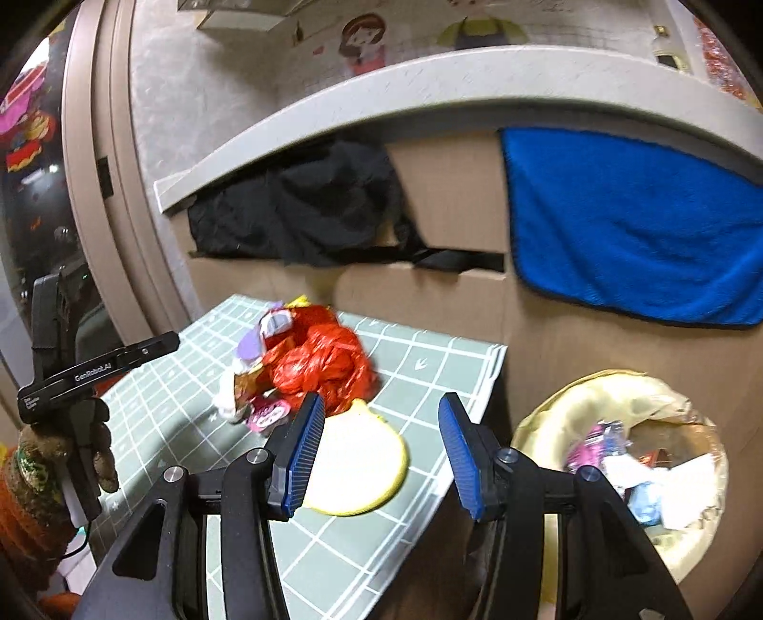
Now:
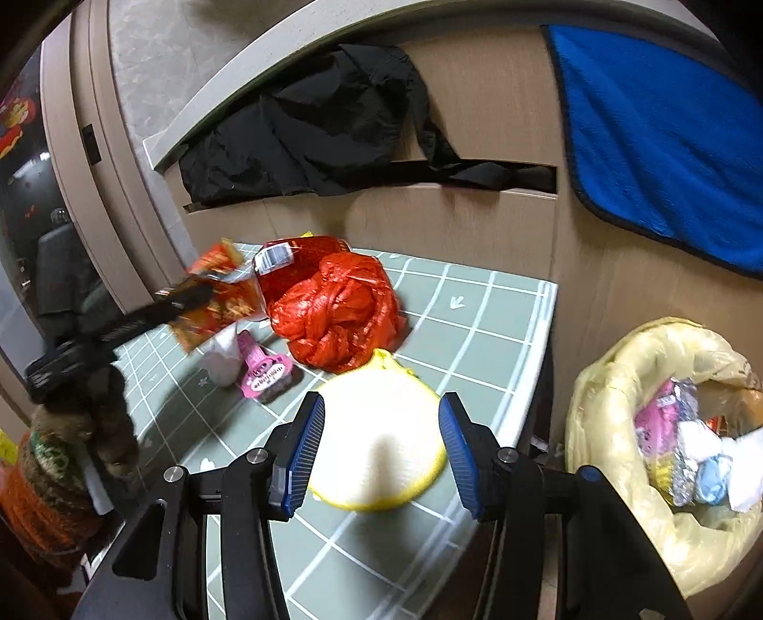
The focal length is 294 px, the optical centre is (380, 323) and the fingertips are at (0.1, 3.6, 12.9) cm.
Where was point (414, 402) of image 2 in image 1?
[382, 440]
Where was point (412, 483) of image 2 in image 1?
[378, 496]
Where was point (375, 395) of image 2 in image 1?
[353, 434]
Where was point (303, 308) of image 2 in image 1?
[299, 370]
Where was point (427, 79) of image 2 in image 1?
[404, 177]
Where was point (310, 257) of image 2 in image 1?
[305, 323]
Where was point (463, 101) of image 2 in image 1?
[431, 198]
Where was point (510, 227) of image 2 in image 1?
[467, 302]
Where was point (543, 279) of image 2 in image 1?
[495, 343]
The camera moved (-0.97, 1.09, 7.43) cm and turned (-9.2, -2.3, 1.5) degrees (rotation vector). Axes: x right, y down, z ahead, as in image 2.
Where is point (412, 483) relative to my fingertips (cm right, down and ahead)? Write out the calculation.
Same point in image 1: (378, 496)
Lens distortion: too large to triangulate
Estimated depth ≈ 14.9 cm
Right of the camera ≈ 1.9 cm
Down from the camera ≈ 9.2 cm
Offset = (right, down, depth) − fingertips = (1.9, 9.2, 14.9) − (0.1, 3.6, 12.9) = (1.8, 5.6, 2.0) cm
Is that point where the fingertips would close? no
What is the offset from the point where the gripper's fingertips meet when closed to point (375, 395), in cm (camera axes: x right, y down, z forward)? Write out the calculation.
Same point in image 1: (353, 434)
Lens distortion: too large to triangulate
Estimated depth ≈ 19.9 cm
Right of the camera = (x − centre x) × depth / focal length = (375 − 380) × 19.9 / 294 = -0.3 cm
Down from the camera = (y − centre y) × depth / focal length = (395 − 323) × 19.9 / 294 = 4.9 cm
Offset = (right, down, depth) − fingertips = (-0.3, 4.9, 19.9) − (0.1, 3.6, 12.9) = (-0.4, 1.3, 7.0) cm
Is that point where the fingertips would close? no
